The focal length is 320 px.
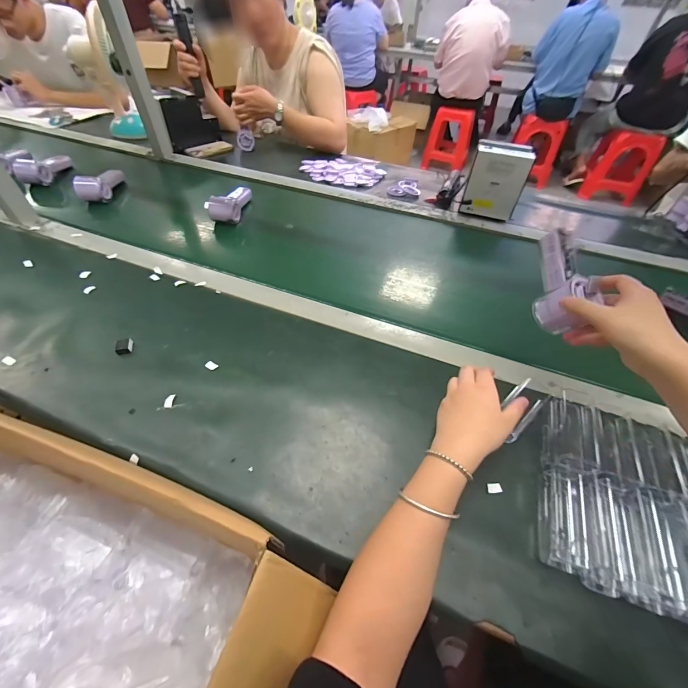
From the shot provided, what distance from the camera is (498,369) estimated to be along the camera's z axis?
0.499 m

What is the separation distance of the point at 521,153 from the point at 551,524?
0.733 m

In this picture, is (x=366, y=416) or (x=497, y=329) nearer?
(x=366, y=416)

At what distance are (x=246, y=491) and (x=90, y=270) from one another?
55.3 centimetres

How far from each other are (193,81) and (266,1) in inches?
12.40

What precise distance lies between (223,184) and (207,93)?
1.235ft

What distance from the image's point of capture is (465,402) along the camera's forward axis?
382 millimetres

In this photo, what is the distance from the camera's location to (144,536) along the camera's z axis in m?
0.404

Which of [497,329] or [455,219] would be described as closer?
[497,329]

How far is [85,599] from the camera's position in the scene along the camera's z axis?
1.159ft

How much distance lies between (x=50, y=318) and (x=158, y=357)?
0.732ft

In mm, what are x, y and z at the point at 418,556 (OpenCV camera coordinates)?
(71, 200, 299)

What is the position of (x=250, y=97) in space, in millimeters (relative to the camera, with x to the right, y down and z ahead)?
(-284, -749, 968)

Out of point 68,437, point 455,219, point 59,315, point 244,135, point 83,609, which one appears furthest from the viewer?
point 244,135

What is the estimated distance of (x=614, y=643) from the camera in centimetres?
31.4

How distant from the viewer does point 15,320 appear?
1.739 feet

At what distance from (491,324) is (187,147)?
1.089 meters

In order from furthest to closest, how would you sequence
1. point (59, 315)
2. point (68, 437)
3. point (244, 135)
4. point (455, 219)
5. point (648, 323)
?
1. point (244, 135)
2. point (455, 219)
3. point (59, 315)
4. point (68, 437)
5. point (648, 323)

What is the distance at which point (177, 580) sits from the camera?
1.281 feet

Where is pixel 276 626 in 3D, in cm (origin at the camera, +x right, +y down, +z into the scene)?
(-5.5, 23.1, 26.0)

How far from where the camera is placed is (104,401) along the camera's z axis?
0.449m

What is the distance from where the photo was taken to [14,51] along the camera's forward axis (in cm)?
129.2

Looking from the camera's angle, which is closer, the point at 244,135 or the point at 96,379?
the point at 96,379
